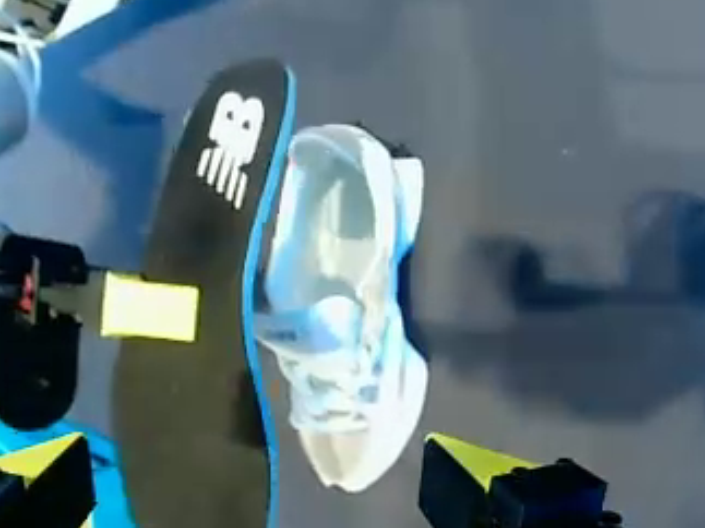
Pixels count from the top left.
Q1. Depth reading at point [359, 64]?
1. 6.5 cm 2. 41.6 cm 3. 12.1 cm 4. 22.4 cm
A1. 2.

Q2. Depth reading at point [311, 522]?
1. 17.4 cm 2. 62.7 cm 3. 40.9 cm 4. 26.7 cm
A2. 3.

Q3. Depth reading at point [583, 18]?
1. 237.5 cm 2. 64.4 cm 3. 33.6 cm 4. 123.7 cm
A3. 3.

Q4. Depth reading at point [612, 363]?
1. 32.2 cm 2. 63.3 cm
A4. 1.

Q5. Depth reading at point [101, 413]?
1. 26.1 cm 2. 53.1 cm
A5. 2.

